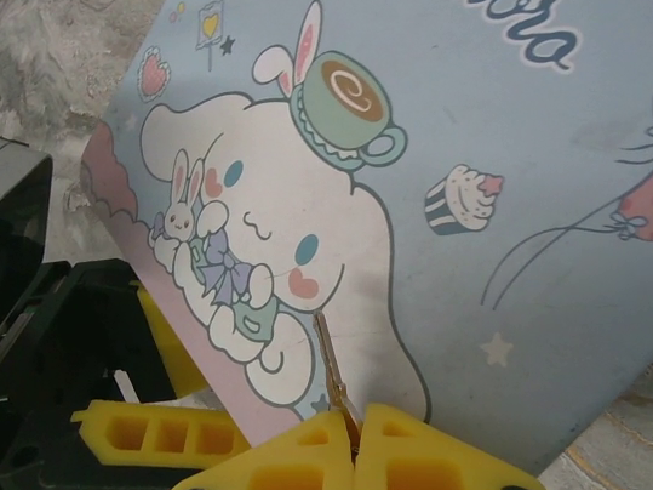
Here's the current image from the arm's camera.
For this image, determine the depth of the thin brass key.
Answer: 10.2 centimetres
